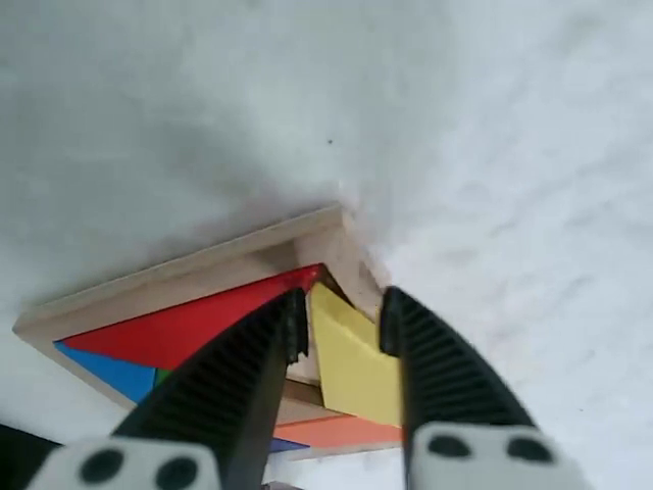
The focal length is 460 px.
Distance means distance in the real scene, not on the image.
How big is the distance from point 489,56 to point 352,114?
31 mm

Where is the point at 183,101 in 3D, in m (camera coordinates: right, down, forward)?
(-0.036, -0.033, 0.106)

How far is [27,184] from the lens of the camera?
0.419 ft

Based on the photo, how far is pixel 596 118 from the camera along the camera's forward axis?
4.00 inches

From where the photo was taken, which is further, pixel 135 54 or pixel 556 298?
pixel 556 298

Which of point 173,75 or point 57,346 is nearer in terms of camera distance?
point 173,75

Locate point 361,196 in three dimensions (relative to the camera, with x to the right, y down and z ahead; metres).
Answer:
(0.006, -0.013, 0.122)

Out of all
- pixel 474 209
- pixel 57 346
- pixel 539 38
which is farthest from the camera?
pixel 57 346

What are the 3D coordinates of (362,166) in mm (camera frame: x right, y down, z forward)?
(6, -20, 115)

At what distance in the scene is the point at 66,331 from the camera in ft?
0.494

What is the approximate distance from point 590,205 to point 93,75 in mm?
123

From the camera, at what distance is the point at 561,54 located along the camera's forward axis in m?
0.093

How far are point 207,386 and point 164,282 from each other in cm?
5.1

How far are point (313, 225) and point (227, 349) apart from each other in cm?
3.9

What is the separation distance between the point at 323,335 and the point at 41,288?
102 mm

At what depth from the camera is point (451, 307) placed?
14.9 centimetres

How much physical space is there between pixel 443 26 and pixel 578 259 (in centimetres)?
7.7

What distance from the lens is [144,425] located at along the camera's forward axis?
83 mm

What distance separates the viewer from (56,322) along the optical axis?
5.80 inches

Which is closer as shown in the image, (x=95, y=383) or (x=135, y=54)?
(x=135, y=54)

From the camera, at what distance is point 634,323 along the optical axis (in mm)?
147

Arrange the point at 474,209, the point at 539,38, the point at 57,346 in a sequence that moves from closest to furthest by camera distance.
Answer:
the point at 539,38, the point at 474,209, the point at 57,346

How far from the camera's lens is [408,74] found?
0.322 feet
